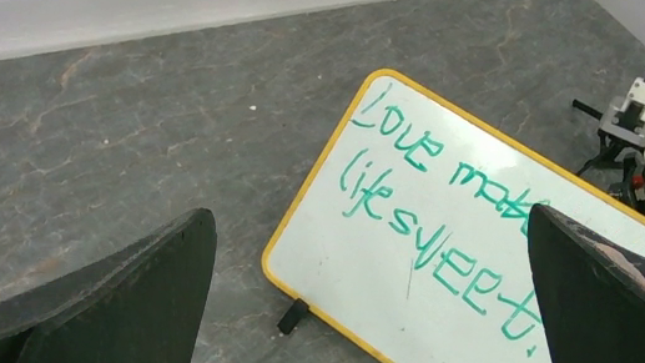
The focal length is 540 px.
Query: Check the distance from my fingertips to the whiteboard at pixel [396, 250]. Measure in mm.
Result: 302
